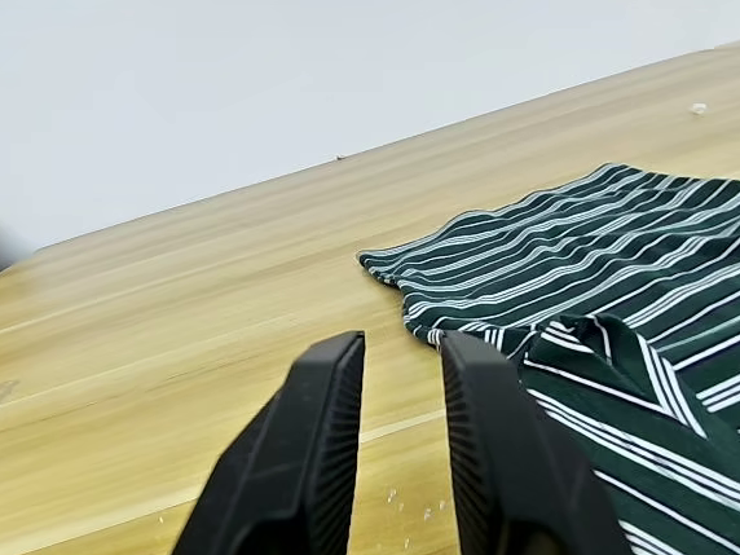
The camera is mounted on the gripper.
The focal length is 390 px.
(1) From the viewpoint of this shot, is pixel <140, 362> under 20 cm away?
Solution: no
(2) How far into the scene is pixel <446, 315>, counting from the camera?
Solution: 25.1 cm
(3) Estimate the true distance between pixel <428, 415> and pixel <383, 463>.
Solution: 3.4 cm
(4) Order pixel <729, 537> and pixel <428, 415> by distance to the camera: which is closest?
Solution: pixel <729, 537>
